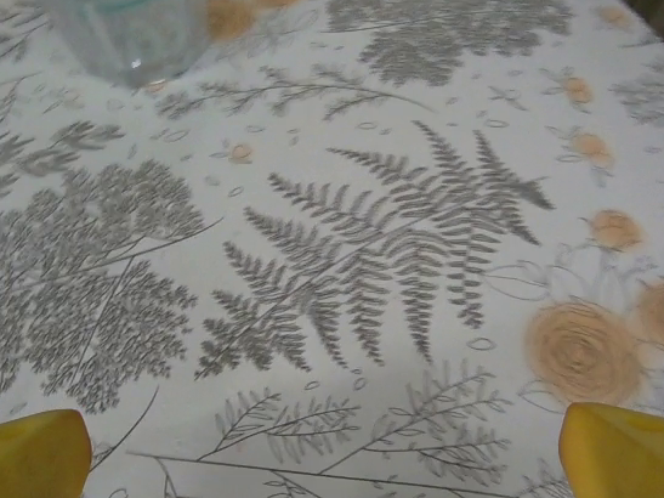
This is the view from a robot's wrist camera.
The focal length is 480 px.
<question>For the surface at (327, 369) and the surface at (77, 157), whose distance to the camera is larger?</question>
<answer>surface at (77, 157)</answer>
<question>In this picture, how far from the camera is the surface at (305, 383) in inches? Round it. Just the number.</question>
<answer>7</answer>
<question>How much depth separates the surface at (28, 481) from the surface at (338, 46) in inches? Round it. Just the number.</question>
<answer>7</answer>
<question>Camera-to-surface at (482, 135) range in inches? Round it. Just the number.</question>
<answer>9</answer>
